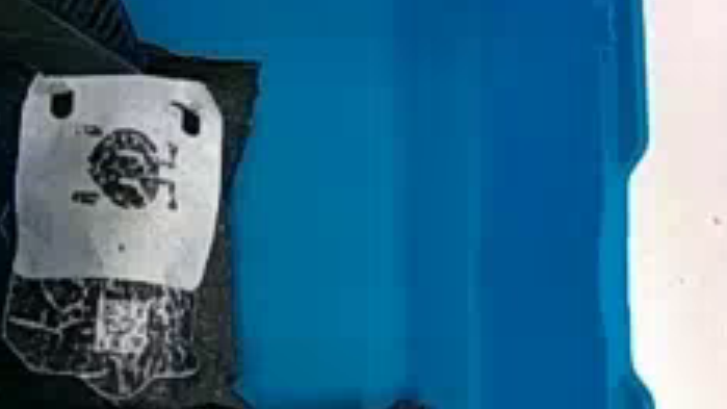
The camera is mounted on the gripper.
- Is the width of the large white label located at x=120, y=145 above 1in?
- yes
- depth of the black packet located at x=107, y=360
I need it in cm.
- Estimated at 17.6cm.
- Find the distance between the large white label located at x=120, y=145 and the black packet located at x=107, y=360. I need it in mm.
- I'd say 59mm.
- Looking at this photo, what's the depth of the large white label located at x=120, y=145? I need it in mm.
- 187mm from the camera.
